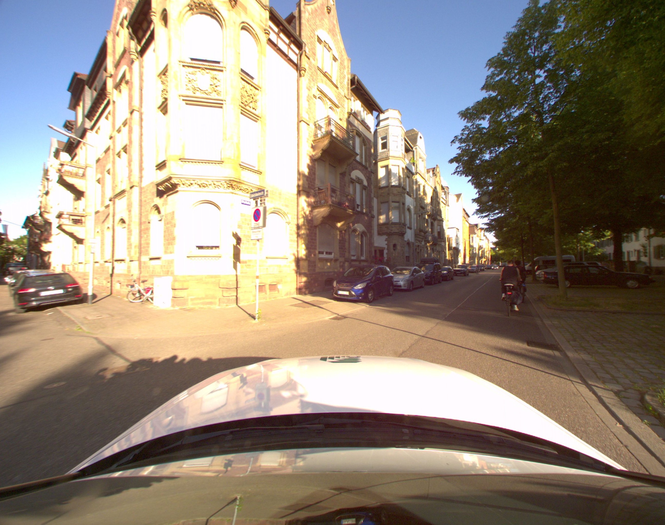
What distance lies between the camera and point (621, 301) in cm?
1015

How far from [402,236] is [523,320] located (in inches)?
711

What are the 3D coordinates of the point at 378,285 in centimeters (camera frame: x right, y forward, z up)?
(191, 1149, -110)

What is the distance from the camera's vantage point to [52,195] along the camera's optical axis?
30.6 m

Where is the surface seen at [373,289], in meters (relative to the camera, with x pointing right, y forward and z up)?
(1.58, 10.97, -1.23)

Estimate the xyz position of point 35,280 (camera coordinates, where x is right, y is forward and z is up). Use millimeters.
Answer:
(-11254, 9268, -712)

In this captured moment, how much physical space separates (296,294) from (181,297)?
484cm

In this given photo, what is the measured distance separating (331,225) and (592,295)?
14.0m

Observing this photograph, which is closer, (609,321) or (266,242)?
(609,321)

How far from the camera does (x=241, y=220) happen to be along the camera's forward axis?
9810 millimetres

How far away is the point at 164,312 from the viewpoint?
8050 mm

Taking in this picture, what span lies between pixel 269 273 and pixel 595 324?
1084 centimetres

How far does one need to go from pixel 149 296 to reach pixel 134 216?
435cm

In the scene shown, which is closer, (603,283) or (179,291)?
(179,291)

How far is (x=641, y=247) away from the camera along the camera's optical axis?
96.8 ft

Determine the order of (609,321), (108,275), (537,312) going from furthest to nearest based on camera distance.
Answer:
(108,275), (537,312), (609,321)

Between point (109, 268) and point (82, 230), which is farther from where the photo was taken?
point (82, 230)

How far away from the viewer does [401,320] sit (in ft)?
24.0

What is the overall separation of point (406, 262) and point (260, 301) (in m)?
19.7

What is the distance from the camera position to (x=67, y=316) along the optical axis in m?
7.84

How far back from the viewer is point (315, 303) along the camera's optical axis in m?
10.3

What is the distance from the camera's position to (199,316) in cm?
743

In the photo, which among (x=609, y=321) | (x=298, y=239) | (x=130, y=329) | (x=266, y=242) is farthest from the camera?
(x=298, y=239)
